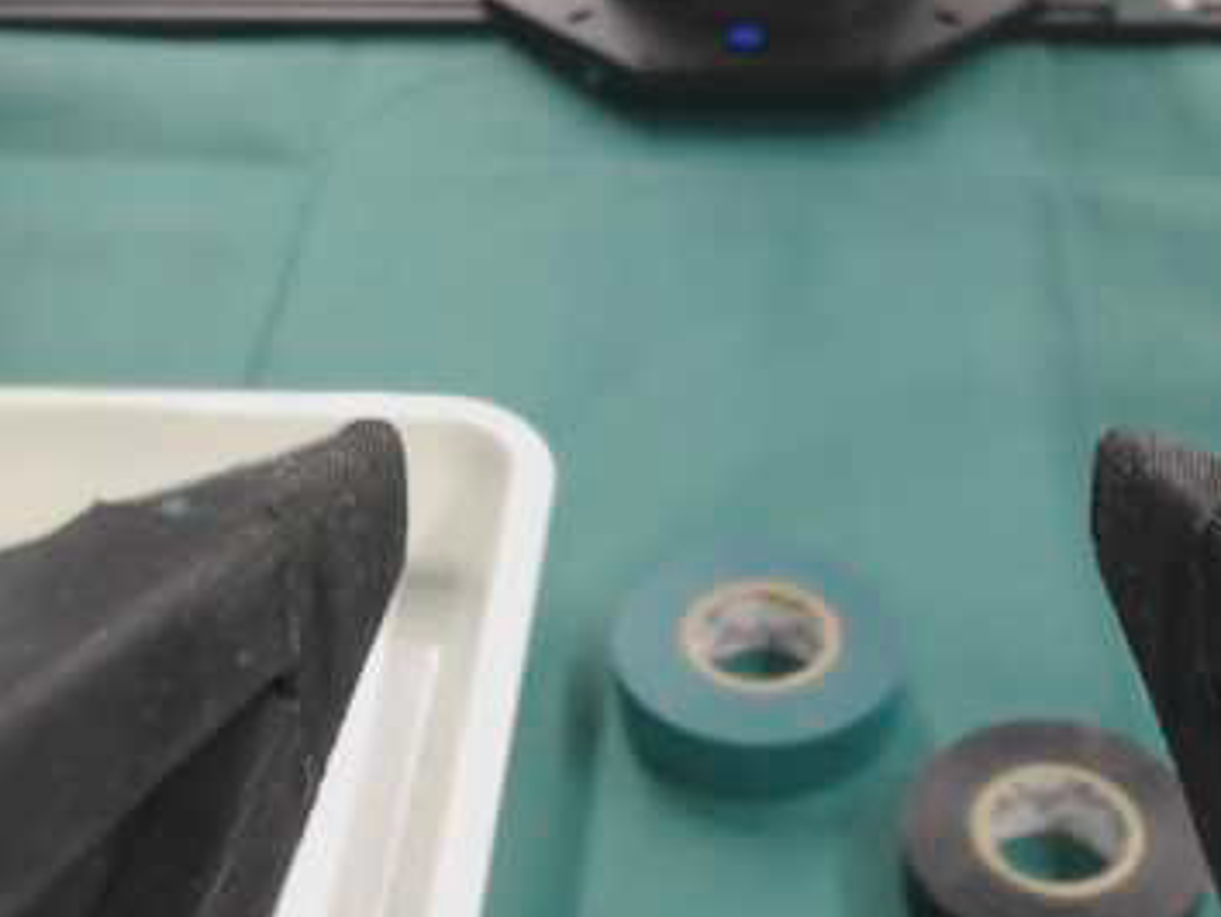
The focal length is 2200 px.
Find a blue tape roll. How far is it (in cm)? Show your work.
Location: (757, 663)
Edges: (619, 672), (898, 672)
Size in the image = 898 - 619 = 279 px
Physical size ≈ 6.5 cm
Depth = focal length × physical size / size in the image = 2200 × 6.5 / 279 = 51.3 cm
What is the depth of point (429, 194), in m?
0.713
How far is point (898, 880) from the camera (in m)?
0.486
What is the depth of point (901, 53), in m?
0.752
